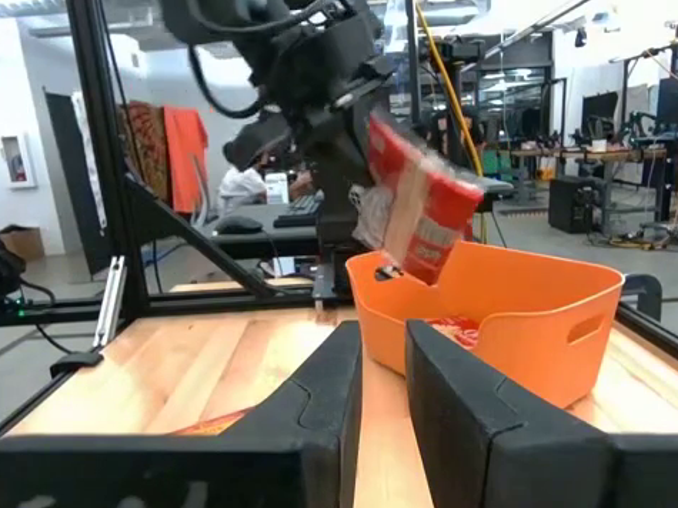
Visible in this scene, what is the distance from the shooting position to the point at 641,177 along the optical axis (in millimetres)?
4532

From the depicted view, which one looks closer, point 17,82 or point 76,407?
point 76,407

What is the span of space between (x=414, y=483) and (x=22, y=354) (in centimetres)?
303.7

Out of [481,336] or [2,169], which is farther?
[2,169]

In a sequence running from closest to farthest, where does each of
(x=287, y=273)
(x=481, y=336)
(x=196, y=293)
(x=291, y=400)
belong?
(x=291, y=400), (x=481, y=336), (x=196, y=293), (x=287, y=273)

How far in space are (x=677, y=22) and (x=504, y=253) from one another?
5.64 m

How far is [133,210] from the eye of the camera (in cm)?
74.9

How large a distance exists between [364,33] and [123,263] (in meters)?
0.56

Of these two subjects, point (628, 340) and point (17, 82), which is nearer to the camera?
point (628, 340)

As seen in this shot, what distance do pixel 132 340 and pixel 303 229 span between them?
0.48m

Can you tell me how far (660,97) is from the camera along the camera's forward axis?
406.9 cm

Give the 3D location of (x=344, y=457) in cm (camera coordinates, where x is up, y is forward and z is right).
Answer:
(-2.7, 6.1, 0.1)

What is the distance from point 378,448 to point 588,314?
0.744 ft

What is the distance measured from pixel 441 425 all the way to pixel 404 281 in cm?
55.4

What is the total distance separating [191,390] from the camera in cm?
52.8

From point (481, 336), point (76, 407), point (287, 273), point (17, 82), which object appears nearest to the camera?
point (481, 336)

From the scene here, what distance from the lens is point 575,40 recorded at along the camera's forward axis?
5.12m

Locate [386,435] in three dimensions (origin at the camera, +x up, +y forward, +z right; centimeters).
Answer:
(-16.7, 42.3, 4.3)

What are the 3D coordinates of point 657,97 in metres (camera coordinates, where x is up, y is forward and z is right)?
(1.451, 4.250, 2.958)

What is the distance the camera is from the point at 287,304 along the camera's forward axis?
2.525ft

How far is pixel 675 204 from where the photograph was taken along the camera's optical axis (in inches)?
154.27

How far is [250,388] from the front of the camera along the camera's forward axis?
0.52 metres

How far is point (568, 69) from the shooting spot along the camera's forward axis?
205.82 inches
